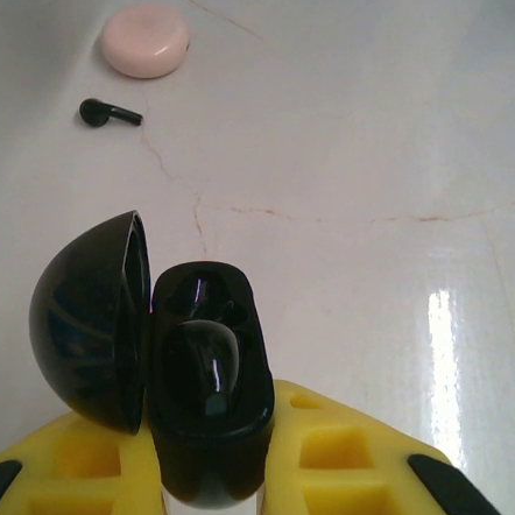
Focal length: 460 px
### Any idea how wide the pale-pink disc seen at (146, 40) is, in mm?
49 mm

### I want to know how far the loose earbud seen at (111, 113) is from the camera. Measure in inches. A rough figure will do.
9 in

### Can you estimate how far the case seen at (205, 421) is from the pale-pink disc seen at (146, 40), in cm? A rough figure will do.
23 cm

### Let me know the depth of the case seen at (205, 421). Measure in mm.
66 mm

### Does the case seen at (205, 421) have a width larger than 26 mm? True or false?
True

